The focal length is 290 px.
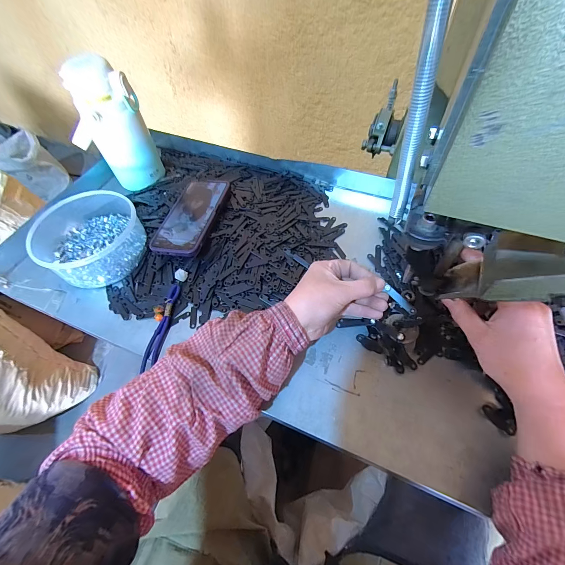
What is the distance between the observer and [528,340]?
0.249 metres

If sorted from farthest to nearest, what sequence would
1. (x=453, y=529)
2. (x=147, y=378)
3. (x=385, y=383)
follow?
(x=453, y=529) → (x=385, y=383) → (x=147, y=378)

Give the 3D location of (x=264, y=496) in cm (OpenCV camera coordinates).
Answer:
(-3.3, 39.0, 52.5)

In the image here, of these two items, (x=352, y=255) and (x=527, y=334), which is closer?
(x=527, y=334)

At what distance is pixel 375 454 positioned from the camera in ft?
0.986

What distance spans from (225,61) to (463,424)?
1430mm

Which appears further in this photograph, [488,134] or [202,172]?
[202,172]

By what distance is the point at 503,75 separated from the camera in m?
0.111

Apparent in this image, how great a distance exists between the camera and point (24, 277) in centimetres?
47.3

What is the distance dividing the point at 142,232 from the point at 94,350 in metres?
1.105

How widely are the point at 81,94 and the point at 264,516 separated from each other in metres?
0.736

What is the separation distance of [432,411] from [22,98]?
291.3 centimetres

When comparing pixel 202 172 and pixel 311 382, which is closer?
pixel 311 382

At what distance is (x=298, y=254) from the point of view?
0.436m

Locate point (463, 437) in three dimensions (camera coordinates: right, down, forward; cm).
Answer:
(19.0, 16.4, 30.4)

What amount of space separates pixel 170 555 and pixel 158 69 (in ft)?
5.620

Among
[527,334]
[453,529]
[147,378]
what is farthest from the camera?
[453,529]

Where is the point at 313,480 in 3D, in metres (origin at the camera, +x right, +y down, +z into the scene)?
(0.083, 0.529, 0.772)

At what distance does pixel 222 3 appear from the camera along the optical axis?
1.020m

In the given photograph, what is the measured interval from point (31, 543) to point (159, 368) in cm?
14.1

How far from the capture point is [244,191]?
51.0cm

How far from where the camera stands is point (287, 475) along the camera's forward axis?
970 millimetres

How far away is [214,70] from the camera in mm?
1224
